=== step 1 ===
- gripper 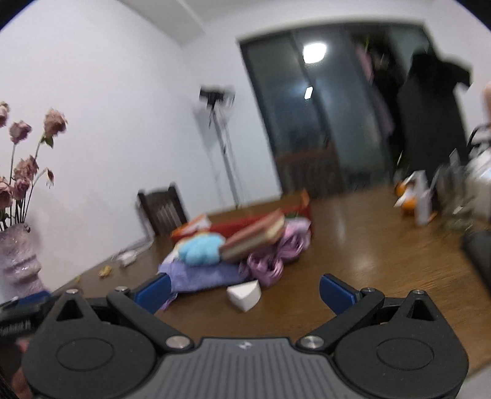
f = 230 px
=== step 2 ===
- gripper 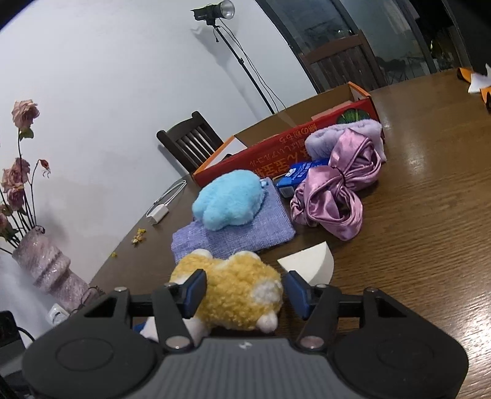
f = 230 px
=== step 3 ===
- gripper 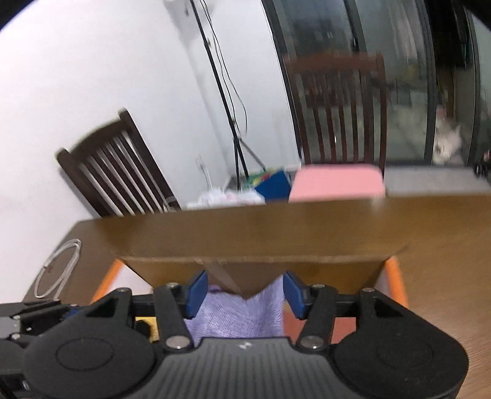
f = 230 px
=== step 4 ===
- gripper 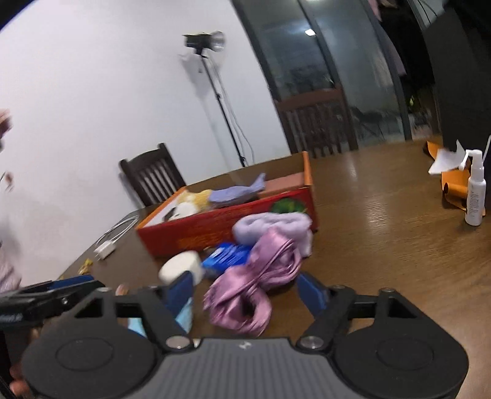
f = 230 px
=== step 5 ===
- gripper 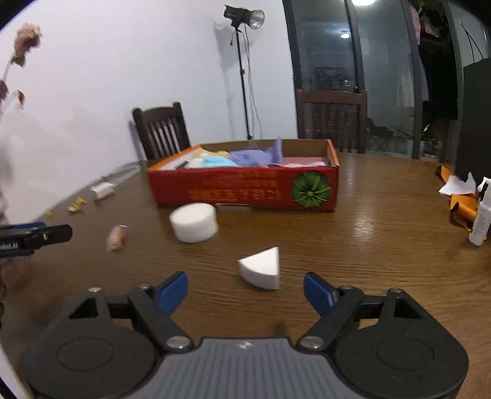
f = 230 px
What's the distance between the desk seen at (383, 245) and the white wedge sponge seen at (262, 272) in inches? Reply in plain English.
Looks like 6.2 in.
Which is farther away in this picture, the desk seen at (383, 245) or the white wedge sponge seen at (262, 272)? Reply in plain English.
I'd go with the desk.
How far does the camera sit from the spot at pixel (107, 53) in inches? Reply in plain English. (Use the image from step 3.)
That's 25.5 in.
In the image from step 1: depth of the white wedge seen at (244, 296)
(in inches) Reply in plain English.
About 10.7 in from the camera.
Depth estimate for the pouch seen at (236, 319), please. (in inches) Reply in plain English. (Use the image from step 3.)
8.6 in.
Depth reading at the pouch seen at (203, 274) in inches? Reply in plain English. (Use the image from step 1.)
Roughly 14.0 in from the viewpoint.
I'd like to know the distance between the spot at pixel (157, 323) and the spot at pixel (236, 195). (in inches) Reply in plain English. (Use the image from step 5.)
Roughly 11.7 in.
